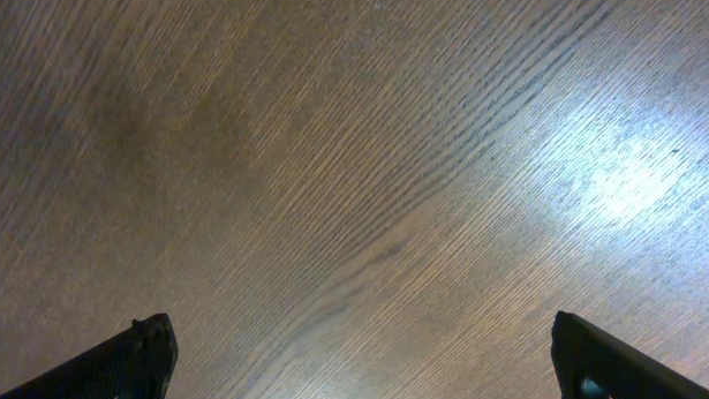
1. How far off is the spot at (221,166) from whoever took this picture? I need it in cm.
20.2 centimetres
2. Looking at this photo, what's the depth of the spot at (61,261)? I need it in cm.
21.7 centimetres
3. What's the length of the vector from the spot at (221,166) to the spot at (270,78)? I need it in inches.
2.1 inches
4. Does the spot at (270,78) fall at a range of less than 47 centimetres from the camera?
yep
